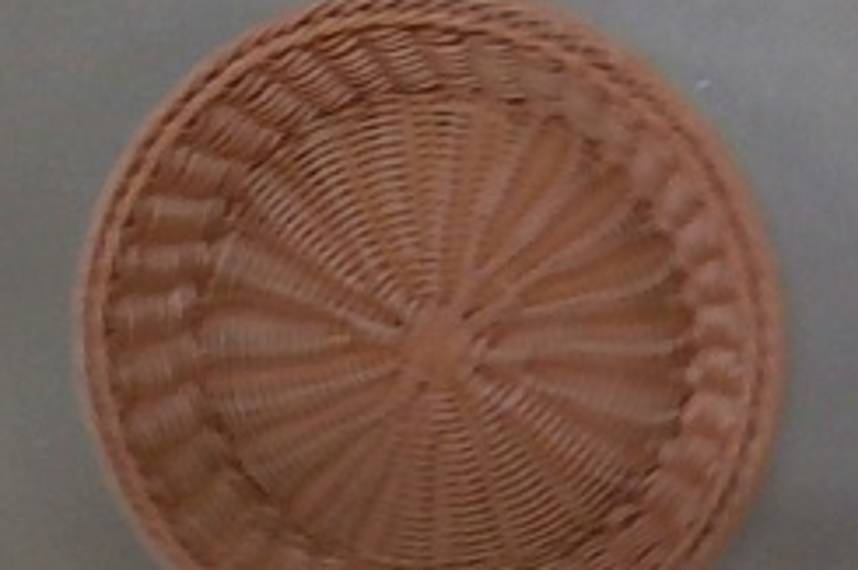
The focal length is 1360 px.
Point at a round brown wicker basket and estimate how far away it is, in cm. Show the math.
Position in the image: (436, 298)
Edges: (82, 339), (779, 339)
Size in pixels = 779 - 82 = 697 px
Real size ≈ 28.8 cm
Depth = focal length · real size / size in pixels = 1360 · 28.8 / 697 = 56.2 cm
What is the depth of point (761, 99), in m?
0.593
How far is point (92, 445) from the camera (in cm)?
62.8
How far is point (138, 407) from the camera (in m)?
0.582
